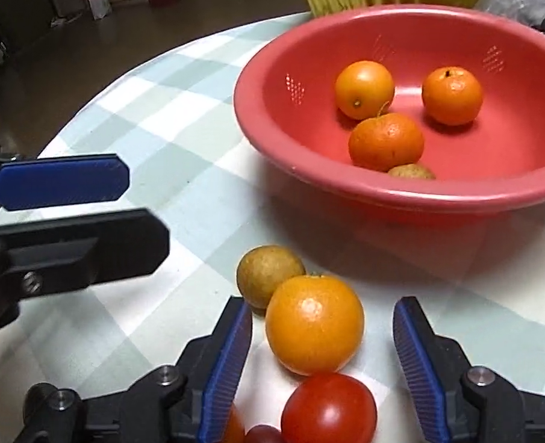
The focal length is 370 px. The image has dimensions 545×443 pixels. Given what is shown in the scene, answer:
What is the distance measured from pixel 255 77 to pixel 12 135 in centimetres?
229.3

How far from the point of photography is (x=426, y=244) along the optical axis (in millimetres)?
160

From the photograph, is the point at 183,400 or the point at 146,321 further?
the point at 146,321

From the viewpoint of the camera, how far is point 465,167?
0.604 feet

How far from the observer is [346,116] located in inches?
9.07

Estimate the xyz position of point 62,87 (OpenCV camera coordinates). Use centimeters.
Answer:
(-138.6, -84.0, 200.7)

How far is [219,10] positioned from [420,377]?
8.255 feet

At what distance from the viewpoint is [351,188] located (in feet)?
0.379

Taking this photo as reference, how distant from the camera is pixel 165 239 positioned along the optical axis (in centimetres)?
9.9

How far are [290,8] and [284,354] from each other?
2.142 metres

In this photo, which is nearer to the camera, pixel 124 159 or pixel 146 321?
pixel 146 321

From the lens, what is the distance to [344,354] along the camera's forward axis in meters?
0.117

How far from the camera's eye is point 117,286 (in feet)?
0.611

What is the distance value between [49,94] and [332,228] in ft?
8.346

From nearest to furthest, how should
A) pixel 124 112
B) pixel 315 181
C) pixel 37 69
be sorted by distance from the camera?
pixel 315 181 → pixel 124 112 → pixel 37 69

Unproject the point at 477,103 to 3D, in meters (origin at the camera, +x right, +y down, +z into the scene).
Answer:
(0.120, -0.071, 0.188)

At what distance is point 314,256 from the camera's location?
17.2cm

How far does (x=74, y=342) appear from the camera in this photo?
0.168 meters

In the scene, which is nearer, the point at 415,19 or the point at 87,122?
the point at 415,19

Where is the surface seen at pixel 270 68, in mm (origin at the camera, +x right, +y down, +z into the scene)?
(-3, -85, 194)

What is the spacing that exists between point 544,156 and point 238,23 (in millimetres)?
2053

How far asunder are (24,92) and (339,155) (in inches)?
119.96

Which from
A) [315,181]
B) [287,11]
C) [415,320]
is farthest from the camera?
[287,11]
